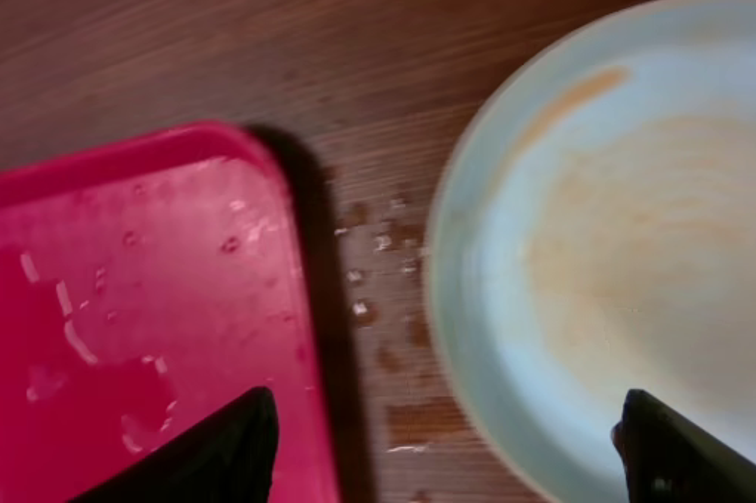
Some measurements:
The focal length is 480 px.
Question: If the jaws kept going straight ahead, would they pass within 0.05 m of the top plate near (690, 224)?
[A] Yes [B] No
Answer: [B] No

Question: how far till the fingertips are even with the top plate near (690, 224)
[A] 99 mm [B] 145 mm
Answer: [A] 99 mm

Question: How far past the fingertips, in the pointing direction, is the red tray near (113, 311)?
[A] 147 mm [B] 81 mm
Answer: [A] 147 mm

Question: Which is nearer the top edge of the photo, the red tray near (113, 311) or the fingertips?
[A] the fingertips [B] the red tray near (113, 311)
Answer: [B] the red tray near (113, 311)

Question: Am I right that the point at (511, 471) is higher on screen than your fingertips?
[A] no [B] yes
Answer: [A] no

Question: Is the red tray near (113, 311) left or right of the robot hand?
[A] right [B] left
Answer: [B] left

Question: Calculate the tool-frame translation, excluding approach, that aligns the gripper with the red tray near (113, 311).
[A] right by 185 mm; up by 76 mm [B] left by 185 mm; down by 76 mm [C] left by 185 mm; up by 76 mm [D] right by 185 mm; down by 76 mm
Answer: [B] left by 185 mm; down by 76 mm

